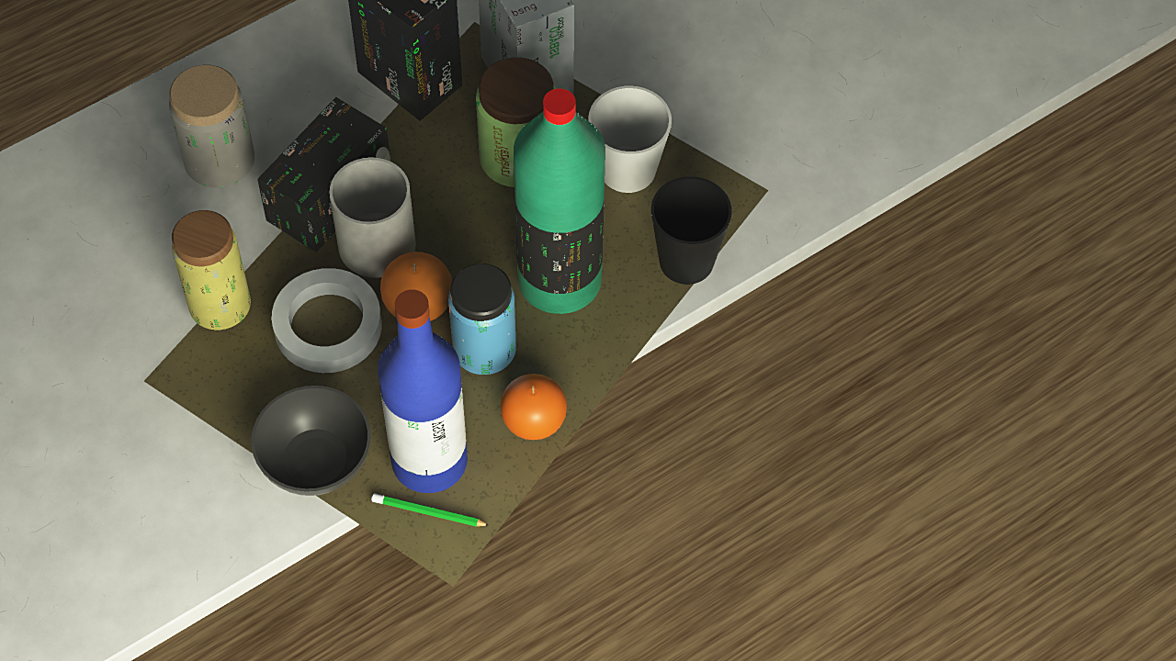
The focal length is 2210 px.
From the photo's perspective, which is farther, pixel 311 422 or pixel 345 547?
pixel 345 547

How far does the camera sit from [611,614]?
3137 mm

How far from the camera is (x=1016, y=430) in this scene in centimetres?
329.2

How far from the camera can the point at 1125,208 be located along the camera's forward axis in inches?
137.47

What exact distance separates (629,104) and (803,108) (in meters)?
0.209

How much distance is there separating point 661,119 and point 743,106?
0.448 ft

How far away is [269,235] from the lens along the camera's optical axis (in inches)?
91.92

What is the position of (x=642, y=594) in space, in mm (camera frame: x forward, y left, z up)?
(3153, -78, -376)

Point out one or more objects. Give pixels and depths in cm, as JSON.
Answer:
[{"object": "cup", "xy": [631, 135], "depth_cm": 237.8}]

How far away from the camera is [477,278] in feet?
7.109

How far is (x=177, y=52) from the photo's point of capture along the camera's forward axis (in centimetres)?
362.7

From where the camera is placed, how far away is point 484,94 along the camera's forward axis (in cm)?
226.9

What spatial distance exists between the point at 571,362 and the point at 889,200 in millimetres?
399

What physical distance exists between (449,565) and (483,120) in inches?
18.35

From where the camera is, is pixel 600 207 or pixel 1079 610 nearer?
pixel 600 207

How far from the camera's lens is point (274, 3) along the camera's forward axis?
3680mm

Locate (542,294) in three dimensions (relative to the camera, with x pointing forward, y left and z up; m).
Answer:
(2.262, 0.047, 0.037)

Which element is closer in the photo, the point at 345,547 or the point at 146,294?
the point at 146,294
